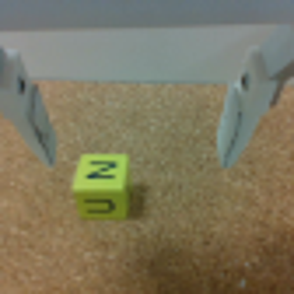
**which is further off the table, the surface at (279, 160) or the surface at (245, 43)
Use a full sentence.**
Of the surface at (279, 160) and the surface at (245, 43), the surface at (245, 43) is higher.

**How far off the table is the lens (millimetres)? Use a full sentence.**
The lens's height over the table is 224 mm.

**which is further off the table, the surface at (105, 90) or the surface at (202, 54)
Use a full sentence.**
The one that's higher is the surface at (202, 54).

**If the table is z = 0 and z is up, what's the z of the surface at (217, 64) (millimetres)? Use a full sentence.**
Measured up from the table, the surface at (217, 64) is at 21 mm.

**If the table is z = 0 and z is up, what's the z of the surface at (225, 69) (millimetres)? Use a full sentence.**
Measured up from the table, the surface at (225, 69) is at 16 mm.

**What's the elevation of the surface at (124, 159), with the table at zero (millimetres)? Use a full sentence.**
Measured up from the table, the surface at (124, 159) is at 34 mm.

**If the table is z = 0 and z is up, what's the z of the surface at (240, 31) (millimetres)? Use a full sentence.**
The surface at (240, 31) is 55 mm above the table.

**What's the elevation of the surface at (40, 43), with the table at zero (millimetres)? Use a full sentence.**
The surface at (40, 43) is 40 mm above the table.

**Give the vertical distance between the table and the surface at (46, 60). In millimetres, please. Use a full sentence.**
The surface at (46, 60) is 22 mm above the table.

